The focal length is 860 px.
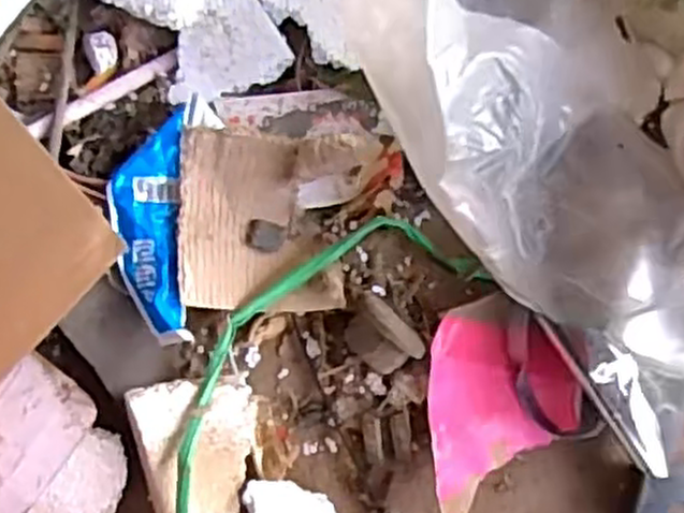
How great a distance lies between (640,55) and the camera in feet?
1.577

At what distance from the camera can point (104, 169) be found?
44.3 cm

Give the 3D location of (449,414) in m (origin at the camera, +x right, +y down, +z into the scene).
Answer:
(0.056, 0.084, 0.454)

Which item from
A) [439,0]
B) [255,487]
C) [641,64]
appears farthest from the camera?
[641,64]

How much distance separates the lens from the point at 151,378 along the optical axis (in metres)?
0.428

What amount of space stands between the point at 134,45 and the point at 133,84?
0.020 m

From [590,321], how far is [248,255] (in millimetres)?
178

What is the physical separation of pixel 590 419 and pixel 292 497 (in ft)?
0.537

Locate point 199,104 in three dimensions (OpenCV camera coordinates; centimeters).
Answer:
(-7.3, -7.7, 43.7)

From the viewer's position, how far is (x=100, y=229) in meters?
0.399

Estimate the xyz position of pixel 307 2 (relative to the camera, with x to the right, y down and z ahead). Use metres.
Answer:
(-0.018, -0.128, 0.444)

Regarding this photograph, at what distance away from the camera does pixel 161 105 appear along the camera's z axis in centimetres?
45.9

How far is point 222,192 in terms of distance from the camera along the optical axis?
0.441 m

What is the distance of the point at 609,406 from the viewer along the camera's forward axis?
44.7cm

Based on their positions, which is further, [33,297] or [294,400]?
[294,400]

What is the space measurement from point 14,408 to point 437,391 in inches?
8.51

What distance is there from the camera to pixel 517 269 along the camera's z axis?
0.437 meters

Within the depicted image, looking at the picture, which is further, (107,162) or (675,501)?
(675,501)

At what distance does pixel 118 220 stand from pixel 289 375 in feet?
0.407

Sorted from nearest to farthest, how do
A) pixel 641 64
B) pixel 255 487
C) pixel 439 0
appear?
1. pixel 439 0
2. pixel 255 487
3. pixel 641 64

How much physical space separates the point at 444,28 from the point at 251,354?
19.2cm

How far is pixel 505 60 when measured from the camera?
0.408 metres

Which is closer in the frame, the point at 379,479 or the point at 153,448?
the point at 153,448
